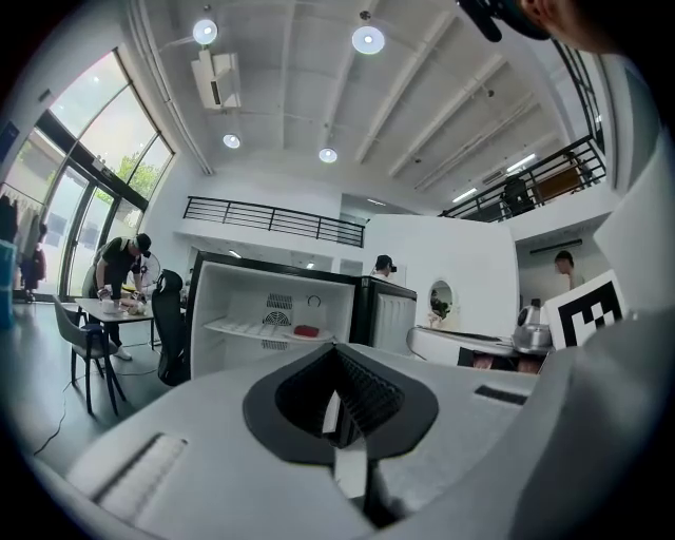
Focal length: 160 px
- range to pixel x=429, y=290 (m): 2.35
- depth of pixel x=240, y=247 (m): 4.30
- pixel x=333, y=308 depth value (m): 0.49
